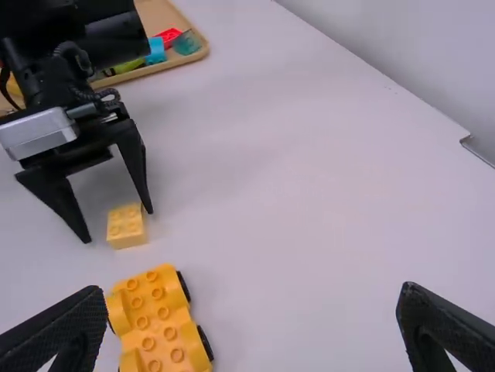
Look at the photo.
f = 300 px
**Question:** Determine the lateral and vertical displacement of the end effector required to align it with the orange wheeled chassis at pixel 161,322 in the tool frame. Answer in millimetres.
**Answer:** 66 millimetres to the left and 114 millimetres down

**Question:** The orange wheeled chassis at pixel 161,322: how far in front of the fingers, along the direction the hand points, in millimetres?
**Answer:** ~89 millimetres

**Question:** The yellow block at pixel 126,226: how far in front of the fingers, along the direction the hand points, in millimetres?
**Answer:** ~162 millimetres

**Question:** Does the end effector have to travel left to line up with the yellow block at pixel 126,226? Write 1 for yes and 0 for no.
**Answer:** 1

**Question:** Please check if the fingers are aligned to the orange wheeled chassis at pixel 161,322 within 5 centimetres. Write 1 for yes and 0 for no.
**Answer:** 0

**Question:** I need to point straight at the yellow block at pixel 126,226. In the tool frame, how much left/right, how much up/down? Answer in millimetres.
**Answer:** 112 millimetres to the left and 77 millimetres down

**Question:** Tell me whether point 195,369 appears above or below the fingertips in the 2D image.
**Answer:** below

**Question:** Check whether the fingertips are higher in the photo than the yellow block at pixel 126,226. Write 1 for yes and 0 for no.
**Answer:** 0

